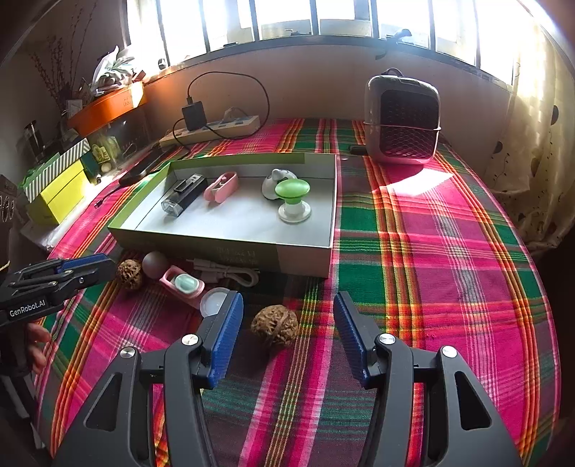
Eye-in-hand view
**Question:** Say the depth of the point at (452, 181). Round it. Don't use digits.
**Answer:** twenty-six centimetres

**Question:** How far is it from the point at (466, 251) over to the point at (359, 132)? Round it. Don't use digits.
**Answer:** thirty-three centimetres

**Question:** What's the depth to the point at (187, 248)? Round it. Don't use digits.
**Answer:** eighteen centimetres

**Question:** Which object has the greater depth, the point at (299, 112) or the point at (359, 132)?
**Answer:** the point at (299, 112)

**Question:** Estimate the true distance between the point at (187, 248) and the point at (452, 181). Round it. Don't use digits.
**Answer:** thirty-six centimetres

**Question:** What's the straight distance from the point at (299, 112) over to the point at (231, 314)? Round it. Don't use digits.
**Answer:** fifty-two centimetres

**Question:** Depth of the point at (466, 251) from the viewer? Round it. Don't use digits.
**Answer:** seventeen centimetres

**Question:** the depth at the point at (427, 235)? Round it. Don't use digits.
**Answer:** nineteen centimetres

